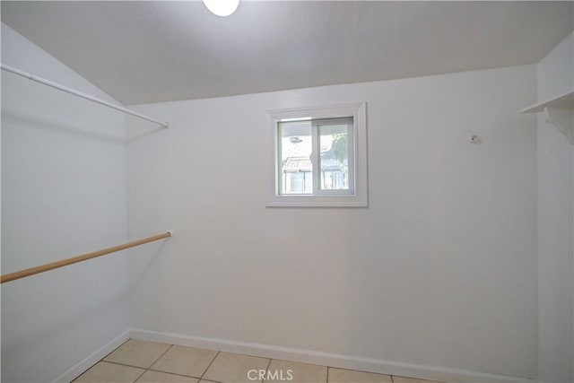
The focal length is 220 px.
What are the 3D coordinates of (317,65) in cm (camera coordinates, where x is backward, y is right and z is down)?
(-140, 19, -80)

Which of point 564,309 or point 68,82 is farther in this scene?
point 68,82

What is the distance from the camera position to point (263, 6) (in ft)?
3.67

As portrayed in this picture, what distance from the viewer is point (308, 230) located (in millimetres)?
1586

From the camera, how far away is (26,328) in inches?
50.2

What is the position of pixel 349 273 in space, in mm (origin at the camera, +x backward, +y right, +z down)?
(-1528, 433, 566)

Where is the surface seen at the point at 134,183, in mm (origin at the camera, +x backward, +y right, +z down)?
(-1876, -1303, -69)

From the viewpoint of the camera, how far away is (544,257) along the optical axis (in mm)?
1280

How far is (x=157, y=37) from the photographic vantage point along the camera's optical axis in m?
1.28

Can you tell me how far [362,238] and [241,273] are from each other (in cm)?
94

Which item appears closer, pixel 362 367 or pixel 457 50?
pixel 457 50

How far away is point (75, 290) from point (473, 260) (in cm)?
265

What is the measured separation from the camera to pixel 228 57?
1.39 m

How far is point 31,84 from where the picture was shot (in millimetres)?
1316

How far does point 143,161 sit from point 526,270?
2789 mm

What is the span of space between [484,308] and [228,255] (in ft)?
5.71

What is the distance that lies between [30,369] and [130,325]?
0.64 meters

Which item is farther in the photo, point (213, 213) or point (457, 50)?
point (213, 213)

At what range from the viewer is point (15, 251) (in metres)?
1.23

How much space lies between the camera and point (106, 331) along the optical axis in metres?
1.72

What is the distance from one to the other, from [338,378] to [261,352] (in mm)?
564
